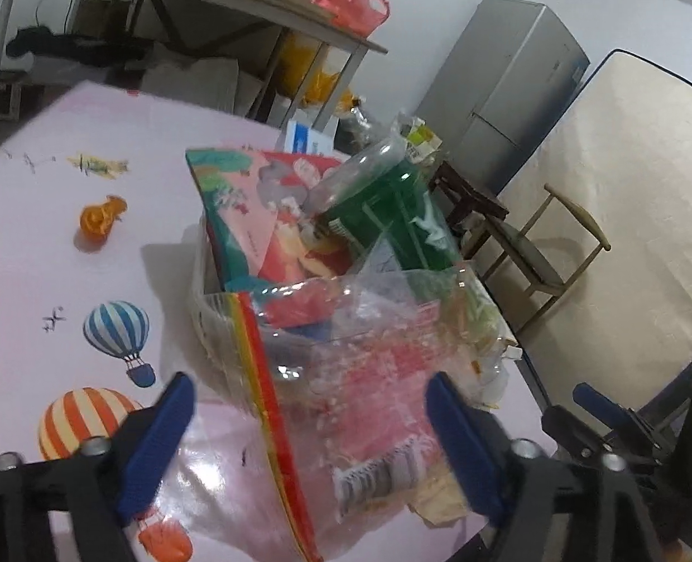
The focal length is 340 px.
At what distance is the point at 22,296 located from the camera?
0.142 m

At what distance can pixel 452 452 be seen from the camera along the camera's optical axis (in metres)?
0.089

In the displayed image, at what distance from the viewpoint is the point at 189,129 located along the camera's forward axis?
43.4cm

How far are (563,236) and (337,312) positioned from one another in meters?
1.765

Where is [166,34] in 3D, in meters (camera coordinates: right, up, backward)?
(-0.933, 1.382, -1.339)

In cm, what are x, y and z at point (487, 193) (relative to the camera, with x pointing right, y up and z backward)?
(71.6, 43.6, -158.4)

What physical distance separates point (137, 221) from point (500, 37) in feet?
7.407

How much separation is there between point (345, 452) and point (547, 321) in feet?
5.572

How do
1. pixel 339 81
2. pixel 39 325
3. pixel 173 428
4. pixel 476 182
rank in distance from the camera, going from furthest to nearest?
pixel 476 182
pixel 339 81
pixel 39 325
pixel 173 428

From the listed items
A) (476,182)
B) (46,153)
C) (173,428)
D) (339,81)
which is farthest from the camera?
(476,182)

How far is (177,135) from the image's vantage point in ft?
1.309

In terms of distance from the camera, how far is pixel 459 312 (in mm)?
202

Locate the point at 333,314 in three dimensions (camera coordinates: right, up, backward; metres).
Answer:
(-0.006, -0.015, -0.154)

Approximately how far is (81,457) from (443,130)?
2236 millimetres

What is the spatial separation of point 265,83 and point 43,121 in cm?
137.2

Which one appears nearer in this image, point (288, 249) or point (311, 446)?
point (311, 446)

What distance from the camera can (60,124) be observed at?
0.289 m

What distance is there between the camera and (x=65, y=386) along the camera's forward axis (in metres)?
0.129

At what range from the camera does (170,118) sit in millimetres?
437

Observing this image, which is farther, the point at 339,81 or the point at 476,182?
the point at 476,182

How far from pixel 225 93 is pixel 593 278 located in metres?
1.862

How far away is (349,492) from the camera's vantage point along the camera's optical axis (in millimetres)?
115
